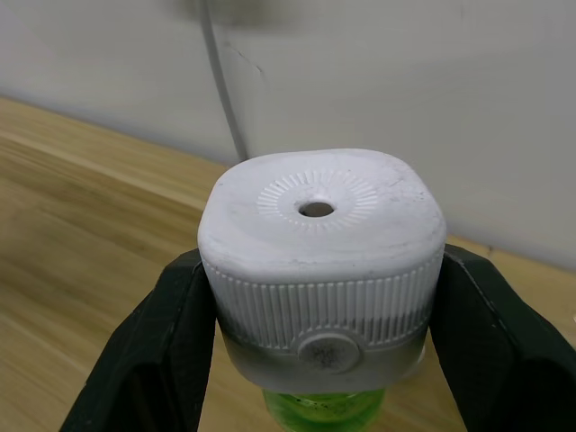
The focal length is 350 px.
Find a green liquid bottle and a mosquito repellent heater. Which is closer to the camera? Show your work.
Green liquid bottle: pixel (323, 409), depth ~ 9.1 cm
Mosquito repellent heater: pixel (323, 261), depth ~ 6.6 cm
Depths: 6.6 < 9.1
Closer to the camera: mosquito repellent heater
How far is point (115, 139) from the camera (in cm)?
35.2
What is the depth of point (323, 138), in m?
0.255
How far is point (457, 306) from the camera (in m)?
0.076
